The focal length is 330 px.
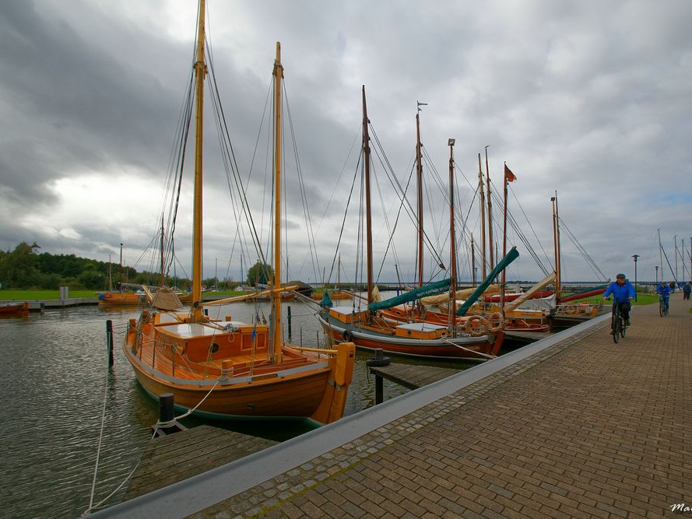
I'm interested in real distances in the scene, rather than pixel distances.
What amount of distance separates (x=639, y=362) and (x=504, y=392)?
183 inches

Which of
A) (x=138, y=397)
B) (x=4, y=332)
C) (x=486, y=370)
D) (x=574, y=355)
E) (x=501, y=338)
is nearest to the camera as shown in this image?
(x=486, y=370)

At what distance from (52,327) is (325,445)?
34.1m

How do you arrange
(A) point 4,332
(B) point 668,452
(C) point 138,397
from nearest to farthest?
(B) point 668,452 → (C) point 138,397 → (A) point 4,332

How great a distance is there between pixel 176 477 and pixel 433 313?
1887cm

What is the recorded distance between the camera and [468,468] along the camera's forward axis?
132 inches

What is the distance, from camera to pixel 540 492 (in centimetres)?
294

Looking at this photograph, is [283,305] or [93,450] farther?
[283,305]

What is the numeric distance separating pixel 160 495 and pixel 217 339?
6320mm

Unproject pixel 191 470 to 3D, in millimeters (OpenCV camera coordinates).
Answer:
(-1772, 2436, 3876)

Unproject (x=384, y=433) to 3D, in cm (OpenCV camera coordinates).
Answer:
(48, 216, 413)

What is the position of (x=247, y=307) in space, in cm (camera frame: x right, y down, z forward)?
(-1720, 858, 5916)

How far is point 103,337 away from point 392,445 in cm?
2704

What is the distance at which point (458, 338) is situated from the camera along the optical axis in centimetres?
1469

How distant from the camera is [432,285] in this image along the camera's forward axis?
14.4m

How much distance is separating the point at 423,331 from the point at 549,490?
1250 centimetres

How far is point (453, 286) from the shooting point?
50.3 feet

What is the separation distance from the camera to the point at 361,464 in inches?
136

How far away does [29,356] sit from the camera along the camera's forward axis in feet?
55.4

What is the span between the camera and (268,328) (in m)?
9.15

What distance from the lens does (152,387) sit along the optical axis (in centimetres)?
934

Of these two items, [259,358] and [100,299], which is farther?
[100,299]

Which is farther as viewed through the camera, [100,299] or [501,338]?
[100,299]
